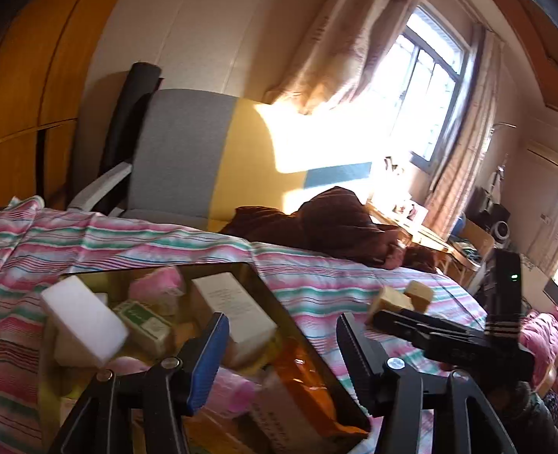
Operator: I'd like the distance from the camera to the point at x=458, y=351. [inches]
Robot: 4.6 in.
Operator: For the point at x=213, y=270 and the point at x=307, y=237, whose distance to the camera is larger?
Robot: The point at x=307, y=237.
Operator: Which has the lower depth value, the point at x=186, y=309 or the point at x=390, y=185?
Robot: The point at x=186, y=309.
